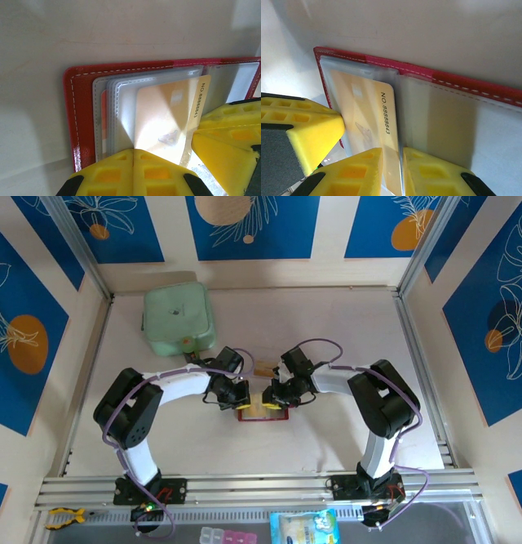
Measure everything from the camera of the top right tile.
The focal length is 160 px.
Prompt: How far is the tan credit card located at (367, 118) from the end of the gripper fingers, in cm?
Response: 3

